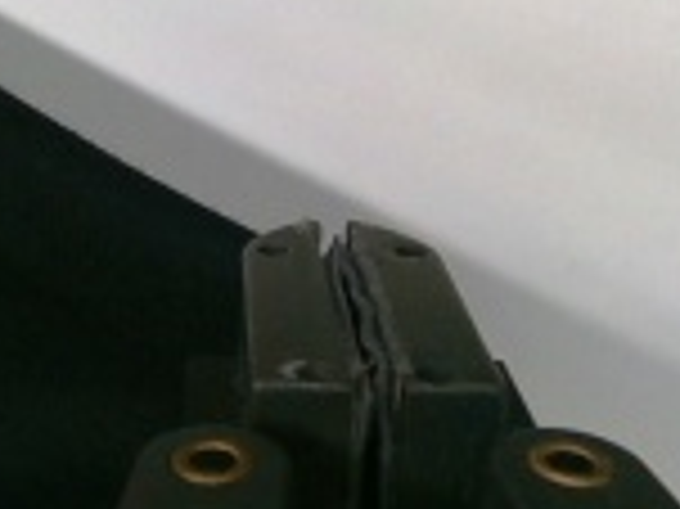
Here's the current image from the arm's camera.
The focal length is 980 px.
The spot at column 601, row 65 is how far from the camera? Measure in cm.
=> The depth is 24.6 cm.
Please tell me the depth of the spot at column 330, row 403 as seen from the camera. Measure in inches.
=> Somewhere near 3.1 in.
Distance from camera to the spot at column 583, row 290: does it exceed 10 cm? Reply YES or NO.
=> YES
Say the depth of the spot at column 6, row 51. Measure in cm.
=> Roughly 26.2 cm.
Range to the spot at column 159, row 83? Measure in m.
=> Roughly 0.254 m.
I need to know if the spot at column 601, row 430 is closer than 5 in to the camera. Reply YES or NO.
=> NO
